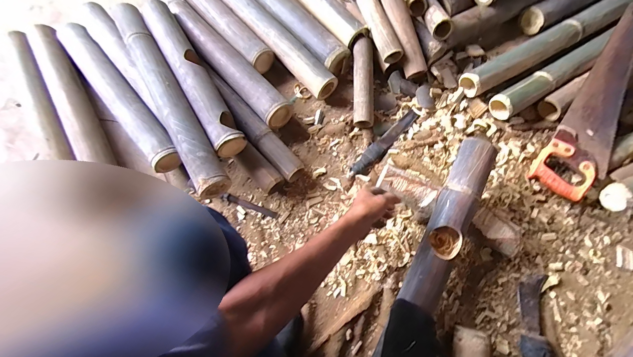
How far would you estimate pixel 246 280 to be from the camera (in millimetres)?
389

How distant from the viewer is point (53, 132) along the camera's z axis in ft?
2.37

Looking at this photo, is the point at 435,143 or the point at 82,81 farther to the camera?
the point at 82,81

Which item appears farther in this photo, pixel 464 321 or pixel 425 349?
pixel 464 321

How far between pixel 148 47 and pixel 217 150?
331 millimetres

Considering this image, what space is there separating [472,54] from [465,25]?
84mm

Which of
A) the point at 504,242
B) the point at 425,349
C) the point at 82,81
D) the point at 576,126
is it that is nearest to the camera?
the point at 425,349

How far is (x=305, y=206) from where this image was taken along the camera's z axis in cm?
71.7

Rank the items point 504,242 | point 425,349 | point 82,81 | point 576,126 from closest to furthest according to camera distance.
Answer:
point 425,349 < point 504,242 < point 576,126 < point 82,81

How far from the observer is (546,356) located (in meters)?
0.56

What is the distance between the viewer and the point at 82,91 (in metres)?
0.81

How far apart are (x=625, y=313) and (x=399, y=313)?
0.50 m

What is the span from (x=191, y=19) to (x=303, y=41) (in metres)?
0.32

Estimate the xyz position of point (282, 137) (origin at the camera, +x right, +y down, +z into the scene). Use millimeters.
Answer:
(-91, -111, 773)

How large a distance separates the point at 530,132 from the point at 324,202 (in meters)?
0.56

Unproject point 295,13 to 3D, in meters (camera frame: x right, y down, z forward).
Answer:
(-0.057, -0.444, 0.774)

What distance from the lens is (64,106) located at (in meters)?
0.75

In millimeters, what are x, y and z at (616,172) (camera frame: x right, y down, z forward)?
(687, -13, 658)

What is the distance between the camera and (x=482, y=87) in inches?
28.94

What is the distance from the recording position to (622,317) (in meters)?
0.61

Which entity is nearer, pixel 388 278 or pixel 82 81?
pixel 388 278

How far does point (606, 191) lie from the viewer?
2.026 feet

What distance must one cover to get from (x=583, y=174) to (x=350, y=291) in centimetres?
59.5
